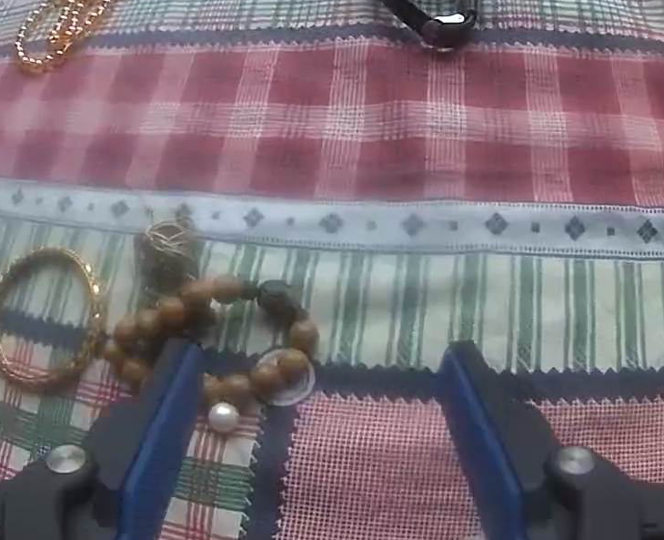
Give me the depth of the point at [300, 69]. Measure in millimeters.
253 millimeters
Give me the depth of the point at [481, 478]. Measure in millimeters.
95 millimeters
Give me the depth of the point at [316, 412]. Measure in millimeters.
198 millimeters
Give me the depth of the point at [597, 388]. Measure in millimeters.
185 millimeters
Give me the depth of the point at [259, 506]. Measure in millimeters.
188 millimeters
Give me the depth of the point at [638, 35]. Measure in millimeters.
232 millimeters
